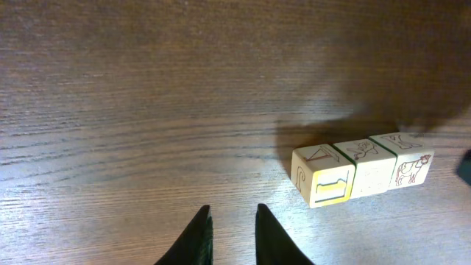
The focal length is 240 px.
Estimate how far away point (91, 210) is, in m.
0.16
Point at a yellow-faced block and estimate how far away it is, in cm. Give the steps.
Pixel: (322, 170)
Edges: (291, 179), (354, 170)
Size in the image = √((354 - 291)² + (179 - 170)²) = 64 px
Actual size ≈ 4.3 cm
Distance from the camera = focal length · actual size / size in the image = 240 · 4.3 / 64 = 16.1 cm
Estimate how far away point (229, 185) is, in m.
0.18
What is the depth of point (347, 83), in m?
0.16
